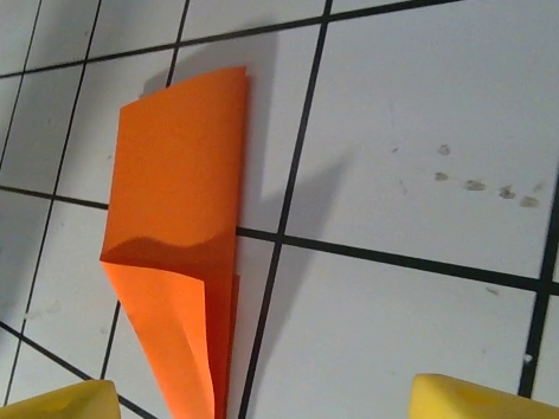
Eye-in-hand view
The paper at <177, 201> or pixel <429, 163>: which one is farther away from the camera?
I'd go with the paper at <177, 201>.

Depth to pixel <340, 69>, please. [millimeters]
203 mm, roughly.

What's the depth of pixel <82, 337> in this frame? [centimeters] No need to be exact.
That's 27 cm.

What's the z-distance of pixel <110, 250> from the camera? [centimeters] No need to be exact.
Its depth is about 26 cm.

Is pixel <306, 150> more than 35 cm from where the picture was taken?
No

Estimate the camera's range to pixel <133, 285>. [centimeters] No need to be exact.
Somewhere near 24 cm.

